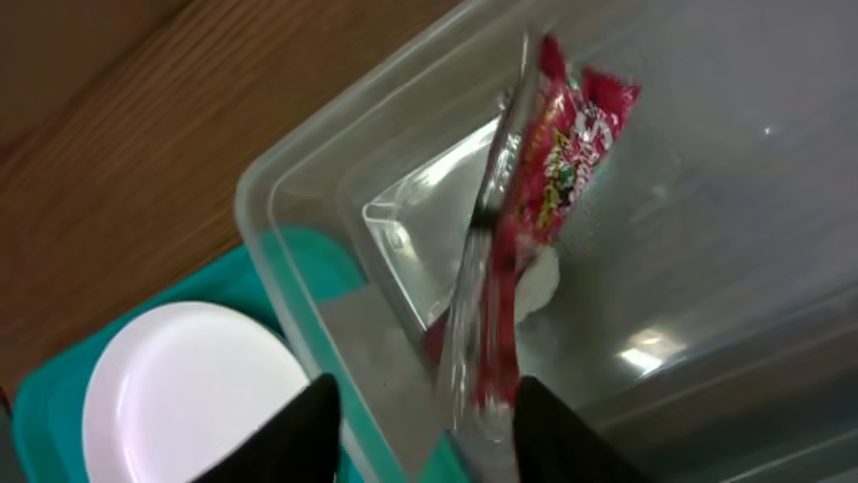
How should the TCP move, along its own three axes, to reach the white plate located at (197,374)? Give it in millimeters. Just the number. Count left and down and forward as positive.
(152, 130, 151)
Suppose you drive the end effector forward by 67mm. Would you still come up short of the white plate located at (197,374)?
yes
